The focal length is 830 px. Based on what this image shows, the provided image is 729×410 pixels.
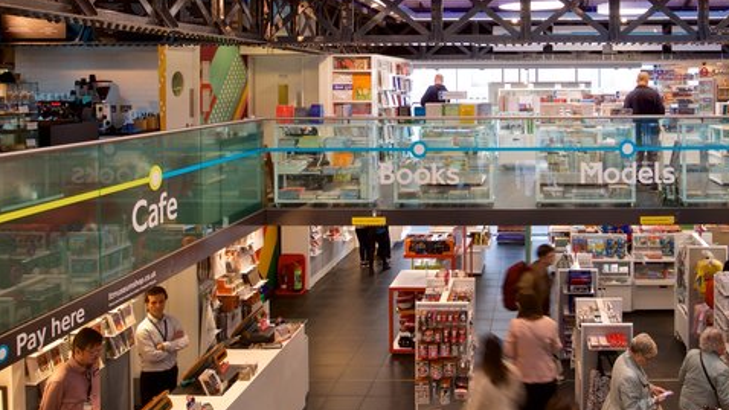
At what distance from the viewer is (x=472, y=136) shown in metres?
10.2

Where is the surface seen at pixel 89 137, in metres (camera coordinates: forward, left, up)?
(7.84, 2.34, 0.60)

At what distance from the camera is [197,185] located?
28.9 ft

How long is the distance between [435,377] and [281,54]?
7.91 metres

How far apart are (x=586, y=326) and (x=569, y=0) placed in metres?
5.42

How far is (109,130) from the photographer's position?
11.4m

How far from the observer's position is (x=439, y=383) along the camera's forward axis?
28.0 feet

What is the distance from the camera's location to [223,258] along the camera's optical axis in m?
11.7

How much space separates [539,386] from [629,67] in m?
18.1

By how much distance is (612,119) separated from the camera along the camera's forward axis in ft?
31.5

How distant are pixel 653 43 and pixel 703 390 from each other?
22.3 ft

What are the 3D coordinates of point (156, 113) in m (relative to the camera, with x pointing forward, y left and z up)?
(12.95, 2.96, 1.36)

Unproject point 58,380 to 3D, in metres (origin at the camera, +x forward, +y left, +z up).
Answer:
(6.67, 2.17, -1.27)

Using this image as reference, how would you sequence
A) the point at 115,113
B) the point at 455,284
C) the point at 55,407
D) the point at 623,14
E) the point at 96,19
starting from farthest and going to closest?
the point at 623,14 > the point at 115,113 > the point at 455,284 > the point at 96,19 > the point at 55,407

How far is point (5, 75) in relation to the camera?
41.2ft

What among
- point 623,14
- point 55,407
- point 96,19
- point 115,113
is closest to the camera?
point 55,407

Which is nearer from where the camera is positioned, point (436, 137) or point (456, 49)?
point (436, 137)

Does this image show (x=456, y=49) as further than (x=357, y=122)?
Yes

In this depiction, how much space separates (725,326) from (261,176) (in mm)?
5790

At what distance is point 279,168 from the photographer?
10.7 m

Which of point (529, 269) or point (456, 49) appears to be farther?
point (456, 49)

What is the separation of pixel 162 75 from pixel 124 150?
584cm

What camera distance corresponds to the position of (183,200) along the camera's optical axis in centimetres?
849
